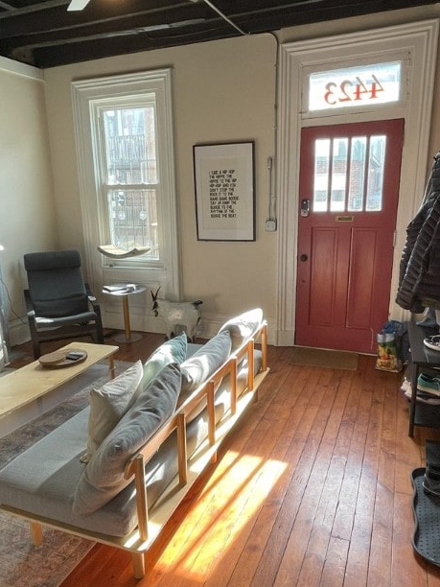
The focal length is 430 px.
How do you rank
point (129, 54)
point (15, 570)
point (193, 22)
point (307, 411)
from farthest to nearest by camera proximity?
point (129, 54) > point (193, 22) > point (307, 411) > point (15, 570)

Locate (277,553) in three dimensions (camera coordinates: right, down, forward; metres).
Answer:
(0.25, 1.14, 1.82)

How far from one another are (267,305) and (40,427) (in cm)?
237

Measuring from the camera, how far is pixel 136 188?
15.5 feet

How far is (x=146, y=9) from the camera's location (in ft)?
11.2

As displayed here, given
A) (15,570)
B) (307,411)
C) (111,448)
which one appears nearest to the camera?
(111,448)

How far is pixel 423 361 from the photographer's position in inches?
101

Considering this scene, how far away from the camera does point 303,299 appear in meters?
4.18

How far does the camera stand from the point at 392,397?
3.22 m

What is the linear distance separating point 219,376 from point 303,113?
267 cm

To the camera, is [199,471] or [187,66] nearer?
[199,471]

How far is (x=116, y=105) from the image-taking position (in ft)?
15.3

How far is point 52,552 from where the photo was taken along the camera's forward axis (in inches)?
72.6

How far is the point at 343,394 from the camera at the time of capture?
3.29 m

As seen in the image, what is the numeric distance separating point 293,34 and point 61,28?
1.96 metres

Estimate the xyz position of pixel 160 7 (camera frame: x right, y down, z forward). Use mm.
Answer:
(-448, -2157, 3369)

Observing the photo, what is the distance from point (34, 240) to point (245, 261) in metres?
2.36

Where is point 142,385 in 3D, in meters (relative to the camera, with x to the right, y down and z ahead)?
(-0.37, 0.43, 2.01)

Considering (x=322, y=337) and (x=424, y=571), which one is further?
(x=322, y=337)

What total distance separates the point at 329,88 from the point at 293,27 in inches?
23.3

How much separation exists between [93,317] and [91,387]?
87 centimetres

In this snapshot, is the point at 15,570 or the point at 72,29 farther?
the point at 72,29

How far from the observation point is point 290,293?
421cm
